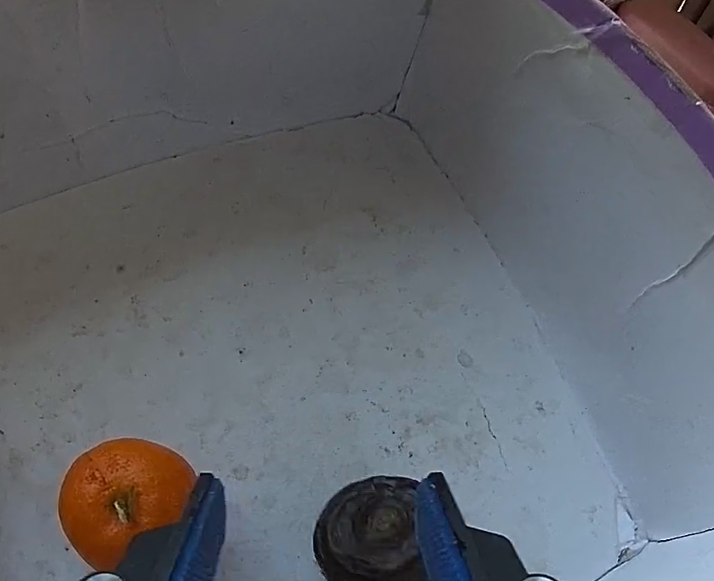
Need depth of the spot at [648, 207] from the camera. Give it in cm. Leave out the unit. 16
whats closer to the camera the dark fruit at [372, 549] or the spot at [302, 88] dark fruit at [372, 549]
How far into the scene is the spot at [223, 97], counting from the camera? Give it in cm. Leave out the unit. 21
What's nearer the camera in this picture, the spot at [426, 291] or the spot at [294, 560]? spot at [294, 560]
